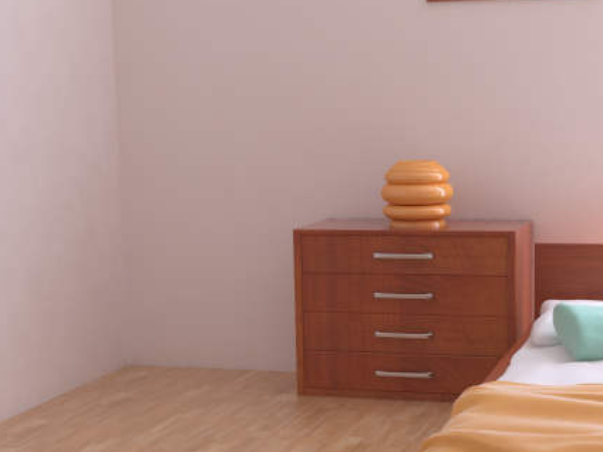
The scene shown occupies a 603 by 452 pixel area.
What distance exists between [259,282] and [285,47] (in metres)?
0.94

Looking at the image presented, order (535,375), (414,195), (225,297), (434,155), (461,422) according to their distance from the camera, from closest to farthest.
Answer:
(461,422) < (535,375) < (414,195) < (434,155) < (225,297)

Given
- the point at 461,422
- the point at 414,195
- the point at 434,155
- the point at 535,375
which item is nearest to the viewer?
the point at 461,422

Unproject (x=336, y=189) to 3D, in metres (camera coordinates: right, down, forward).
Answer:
(0.14, -0.14, 4.97)

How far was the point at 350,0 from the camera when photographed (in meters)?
4.88

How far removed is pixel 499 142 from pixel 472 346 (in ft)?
2.67

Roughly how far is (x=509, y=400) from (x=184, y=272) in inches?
94.4

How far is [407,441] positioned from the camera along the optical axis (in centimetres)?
397

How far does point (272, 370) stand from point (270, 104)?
1.07 metres

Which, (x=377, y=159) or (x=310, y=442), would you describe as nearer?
(x=310, y=442)

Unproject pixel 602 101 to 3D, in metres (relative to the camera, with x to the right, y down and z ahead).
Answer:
(1.10, -0.45, 4.62)

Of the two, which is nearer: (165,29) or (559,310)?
(559,310)

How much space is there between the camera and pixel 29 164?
457 cm

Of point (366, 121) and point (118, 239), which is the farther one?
point (118, 239)

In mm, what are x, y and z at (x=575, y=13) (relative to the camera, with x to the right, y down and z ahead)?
(996, -770, 4621)

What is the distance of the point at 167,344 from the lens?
5.26 meters

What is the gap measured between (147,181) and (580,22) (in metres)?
1.84

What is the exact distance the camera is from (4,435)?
4.18 meters

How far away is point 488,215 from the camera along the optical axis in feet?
15.7

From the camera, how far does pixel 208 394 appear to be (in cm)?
472

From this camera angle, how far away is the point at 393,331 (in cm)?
453

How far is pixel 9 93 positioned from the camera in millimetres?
4445

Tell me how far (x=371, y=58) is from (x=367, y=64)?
27mm
